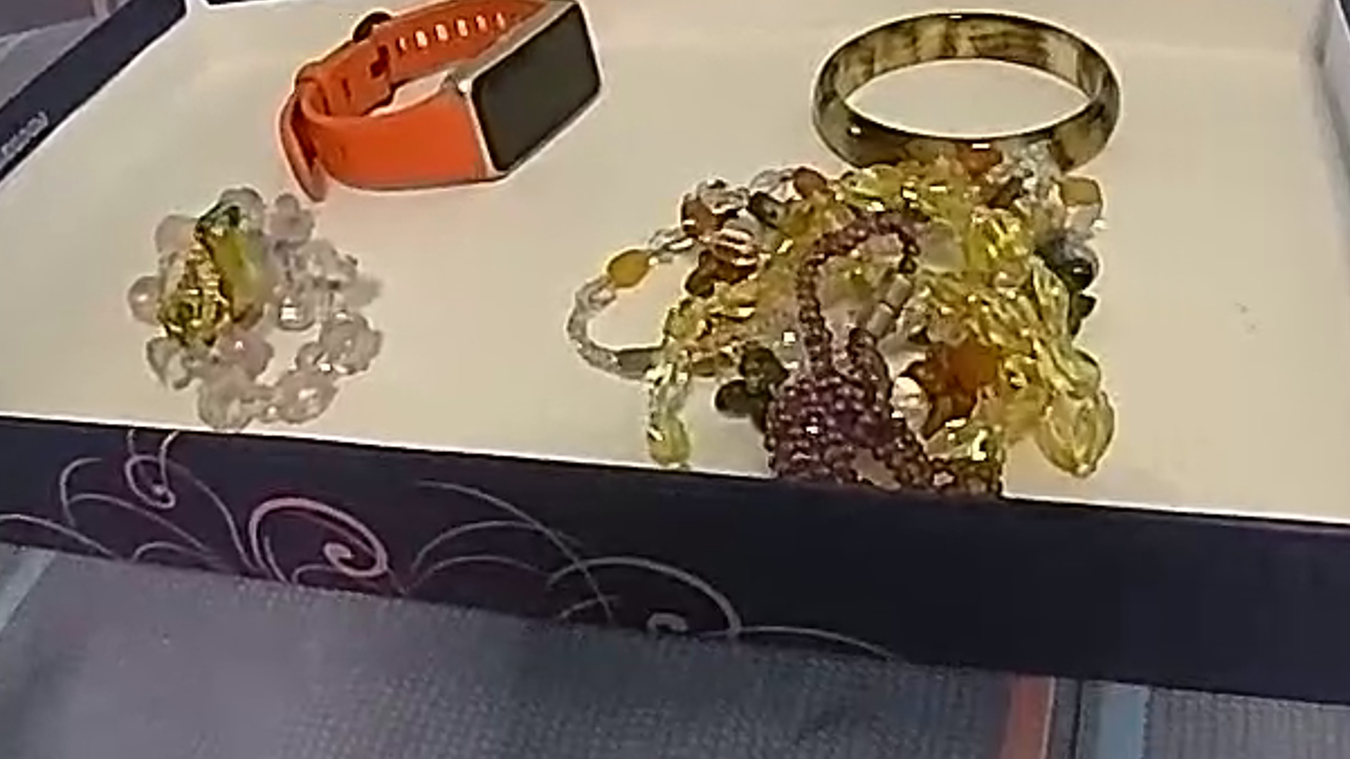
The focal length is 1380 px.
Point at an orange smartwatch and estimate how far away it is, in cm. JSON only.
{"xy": [515, 55], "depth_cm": 26.9}
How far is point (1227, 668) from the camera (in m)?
0.159
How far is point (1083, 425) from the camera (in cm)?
19.3
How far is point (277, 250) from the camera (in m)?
0.272
